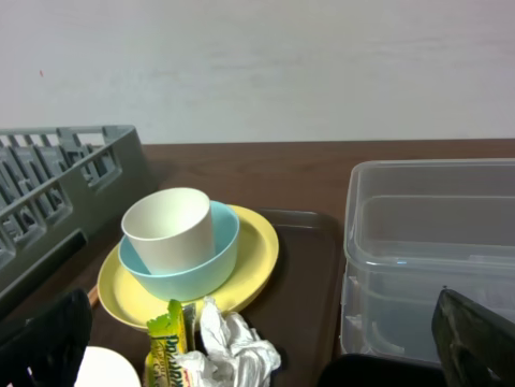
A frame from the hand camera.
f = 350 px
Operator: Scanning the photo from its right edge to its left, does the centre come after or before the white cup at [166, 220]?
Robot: before
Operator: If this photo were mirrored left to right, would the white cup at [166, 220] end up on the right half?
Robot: yes
